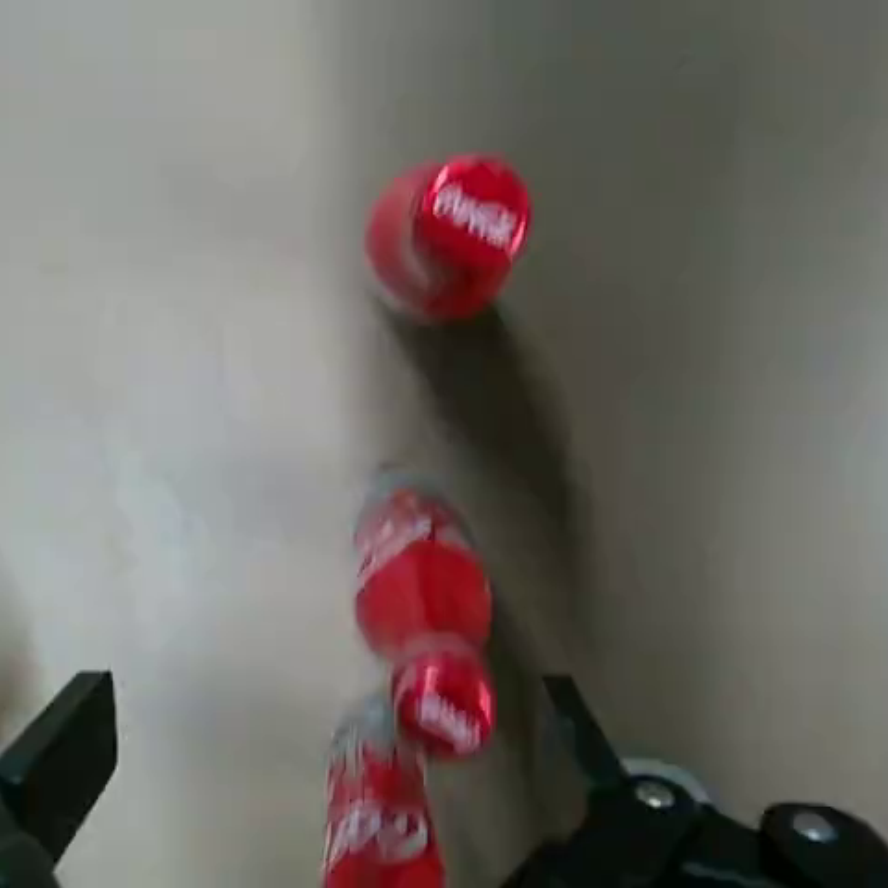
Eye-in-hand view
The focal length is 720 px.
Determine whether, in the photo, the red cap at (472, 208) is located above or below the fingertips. Above
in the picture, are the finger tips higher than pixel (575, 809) Yes
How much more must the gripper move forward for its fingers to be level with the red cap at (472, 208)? 3.3 cm
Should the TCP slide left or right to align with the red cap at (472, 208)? Right
